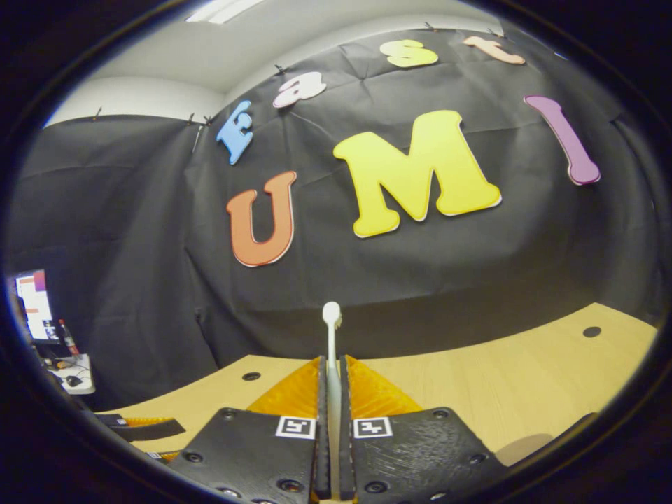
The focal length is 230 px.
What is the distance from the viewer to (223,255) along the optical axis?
775 millimetres

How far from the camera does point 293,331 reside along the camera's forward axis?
23.65 inches

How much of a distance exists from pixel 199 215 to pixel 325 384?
105.4cm

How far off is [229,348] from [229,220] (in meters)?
0.569

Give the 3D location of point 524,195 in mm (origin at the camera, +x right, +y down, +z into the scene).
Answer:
(416, -146, 348)

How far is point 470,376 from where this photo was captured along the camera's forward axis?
31.2 cm

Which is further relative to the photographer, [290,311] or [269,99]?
[269,99]

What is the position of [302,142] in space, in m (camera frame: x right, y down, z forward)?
(-0.114, -0.417, 0.664)

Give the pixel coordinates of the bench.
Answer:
(516, 378)

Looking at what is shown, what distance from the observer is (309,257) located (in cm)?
60.8

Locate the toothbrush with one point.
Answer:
[332,328]

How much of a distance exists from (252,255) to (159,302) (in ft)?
1.571

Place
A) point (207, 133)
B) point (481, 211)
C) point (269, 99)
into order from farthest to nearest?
point (207, 133) > point (269, 99) > point (481, 211)

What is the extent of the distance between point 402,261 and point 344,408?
1.474ft

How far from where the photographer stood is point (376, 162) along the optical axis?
21.21 inches

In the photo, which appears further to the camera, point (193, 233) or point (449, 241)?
point (193, 233)

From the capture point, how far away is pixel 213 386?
41.8cm

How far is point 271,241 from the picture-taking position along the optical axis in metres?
0.676

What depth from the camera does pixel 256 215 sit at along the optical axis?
2.379 feet
